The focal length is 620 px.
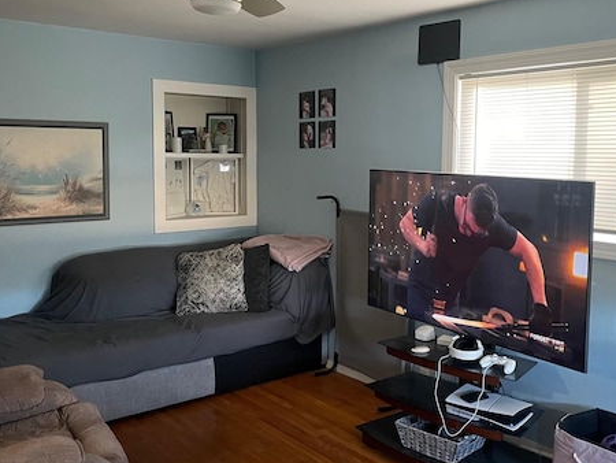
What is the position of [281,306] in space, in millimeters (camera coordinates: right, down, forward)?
(-174, 495, 4185)

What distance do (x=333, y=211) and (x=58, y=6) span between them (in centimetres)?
209

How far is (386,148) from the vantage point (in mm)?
3886

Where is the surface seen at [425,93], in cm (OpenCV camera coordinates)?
(68, -80, 358)

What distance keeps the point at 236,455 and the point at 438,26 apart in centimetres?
253

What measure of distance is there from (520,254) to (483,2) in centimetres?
138

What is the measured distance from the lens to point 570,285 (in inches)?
98.2

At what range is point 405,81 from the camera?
370 cm

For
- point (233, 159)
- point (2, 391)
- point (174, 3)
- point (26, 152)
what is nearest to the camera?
point (2, 391)

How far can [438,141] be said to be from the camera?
353 centimetres

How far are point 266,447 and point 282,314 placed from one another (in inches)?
39.9

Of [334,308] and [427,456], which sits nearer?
[427,456]

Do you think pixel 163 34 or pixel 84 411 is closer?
pixel 84 411

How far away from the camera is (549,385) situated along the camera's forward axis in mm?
3052

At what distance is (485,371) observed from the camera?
2817mm

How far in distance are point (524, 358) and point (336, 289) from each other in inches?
60.4

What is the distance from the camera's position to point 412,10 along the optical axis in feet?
11.1

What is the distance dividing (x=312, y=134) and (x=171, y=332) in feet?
5.57

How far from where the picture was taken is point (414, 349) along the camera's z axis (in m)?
3.15

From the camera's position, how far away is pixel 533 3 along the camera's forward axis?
9.78 feet

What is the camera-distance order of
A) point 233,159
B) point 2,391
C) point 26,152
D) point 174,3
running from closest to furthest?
point 2,391, point 174,3, point 26,152, point 233,159

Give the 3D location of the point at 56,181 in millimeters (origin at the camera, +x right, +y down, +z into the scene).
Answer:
(-1631, -328, 4171)
